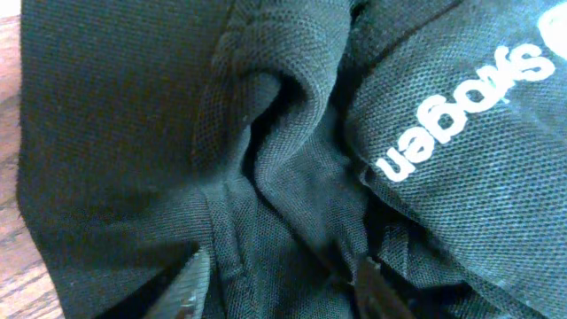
> Q: how far are the fingertips from the black garment near (x=217, y=110)? Give it in centimetres.
5.3
